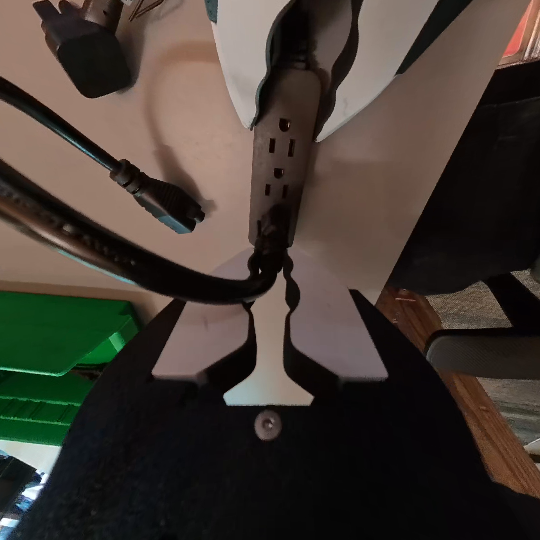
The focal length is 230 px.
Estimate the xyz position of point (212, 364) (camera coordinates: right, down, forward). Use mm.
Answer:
(-17, 27, 65)

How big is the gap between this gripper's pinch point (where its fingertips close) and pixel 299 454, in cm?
10.9

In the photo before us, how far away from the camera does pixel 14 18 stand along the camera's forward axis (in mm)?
140

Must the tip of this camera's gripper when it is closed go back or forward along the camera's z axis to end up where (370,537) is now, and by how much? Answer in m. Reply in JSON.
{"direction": "back", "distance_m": 0.107}

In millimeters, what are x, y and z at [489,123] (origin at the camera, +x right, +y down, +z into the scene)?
(173, -116, 179)

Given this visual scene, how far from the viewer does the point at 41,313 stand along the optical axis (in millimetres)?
255

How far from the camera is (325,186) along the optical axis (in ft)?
0.60

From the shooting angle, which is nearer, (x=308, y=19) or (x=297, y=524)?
(x=297, y=524)

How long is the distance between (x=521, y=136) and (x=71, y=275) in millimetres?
454

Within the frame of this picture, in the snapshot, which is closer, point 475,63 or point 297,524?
point 297,524

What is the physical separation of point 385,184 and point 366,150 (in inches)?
1.23

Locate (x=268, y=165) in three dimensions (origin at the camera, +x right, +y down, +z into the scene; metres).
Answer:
(-0.001, -0.071, 0.154)

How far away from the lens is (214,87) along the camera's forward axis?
0.15 m

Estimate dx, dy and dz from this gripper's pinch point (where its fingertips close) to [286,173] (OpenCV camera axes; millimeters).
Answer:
(12, -56, 13)

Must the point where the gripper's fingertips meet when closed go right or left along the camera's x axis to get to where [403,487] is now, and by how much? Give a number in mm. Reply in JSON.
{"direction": "right", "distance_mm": 25}

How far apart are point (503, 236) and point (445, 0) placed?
23.1 centimetres

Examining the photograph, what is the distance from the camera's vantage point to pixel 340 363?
0.07 metres

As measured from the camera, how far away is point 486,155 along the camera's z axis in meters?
0.19

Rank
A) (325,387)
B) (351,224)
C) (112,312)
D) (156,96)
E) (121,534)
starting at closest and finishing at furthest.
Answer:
1. (121,534)
2. (325,387)
3. (156,96)
4. (351,224)
5. (112,312)

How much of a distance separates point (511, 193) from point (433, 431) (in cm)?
25.4

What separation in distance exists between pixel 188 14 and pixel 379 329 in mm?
199

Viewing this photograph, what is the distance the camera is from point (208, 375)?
0.208ft

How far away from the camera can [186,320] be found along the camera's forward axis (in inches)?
3.12

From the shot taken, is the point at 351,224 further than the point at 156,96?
Yes

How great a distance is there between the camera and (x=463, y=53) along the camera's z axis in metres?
0.13

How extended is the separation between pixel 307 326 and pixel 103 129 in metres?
0.21

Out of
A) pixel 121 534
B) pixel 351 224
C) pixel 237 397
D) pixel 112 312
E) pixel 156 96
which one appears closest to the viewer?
pixel 121 534
